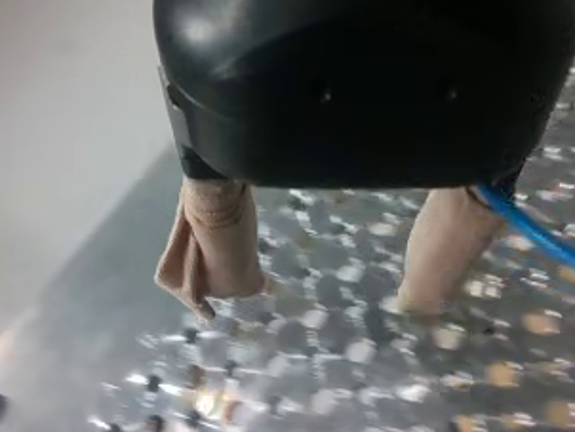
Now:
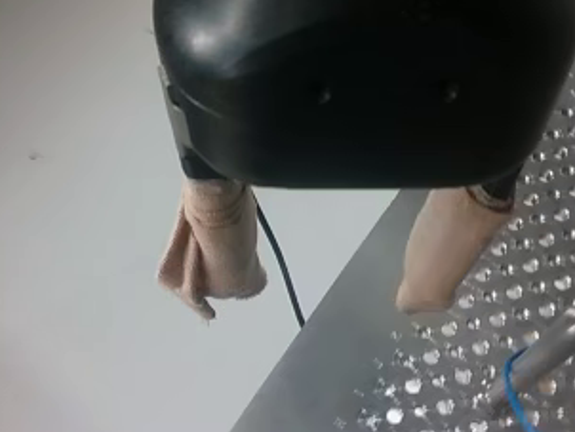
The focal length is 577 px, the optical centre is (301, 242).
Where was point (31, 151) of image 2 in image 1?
[59, 42]
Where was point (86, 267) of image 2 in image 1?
[114, 157]
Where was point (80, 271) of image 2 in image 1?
[109, 161]
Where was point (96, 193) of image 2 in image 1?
[124, 81]
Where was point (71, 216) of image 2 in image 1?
[99, 105]
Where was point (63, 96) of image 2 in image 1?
out of view
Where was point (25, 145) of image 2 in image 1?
[53, 36]
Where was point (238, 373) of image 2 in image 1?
hidden
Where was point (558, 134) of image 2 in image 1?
out of view
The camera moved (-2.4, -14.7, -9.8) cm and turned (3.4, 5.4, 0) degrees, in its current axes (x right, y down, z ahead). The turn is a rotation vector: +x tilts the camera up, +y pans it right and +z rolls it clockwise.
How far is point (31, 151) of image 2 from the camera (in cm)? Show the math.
Same point in image 1: (59, 42)
Lens distortion: small
Without the rotation = (59, 42) rotated by (-3.4, -5.4, 0) degrees = (-2, 72)
Disparity in y = 72 - 151 = -79 px
Pixels from centre = 72 - 242 = -170 px
Depth = (focal length × move down - pixels from centre × move ahead) / disparity = (577 × (-14.7) - (-170) × (-9.8)) / (-79) = (-8481.9 - 1666) / (-79) = -10147.9 / (-79) = 128.5 cm
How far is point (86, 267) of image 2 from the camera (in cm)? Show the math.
Same point in image 1: (114, 157)
Lens distortion: small
Without the rotation = (114, 157) rotated by (-3.4, -5.4, 0) degrees = (53, 189)
Disparity in y = 189 - 267 = -78 px
Pixels from centre = 189 - 242 = -53 px
Depth = (focal length × move down - pixels from centre × move ahead) / disparity = (577 × (-14.7) - (-53) × (-9.8)) / (-78) = (-8481.9 - 519.4) / (-78) = -9001.3 / (-78) = 115.4 cm
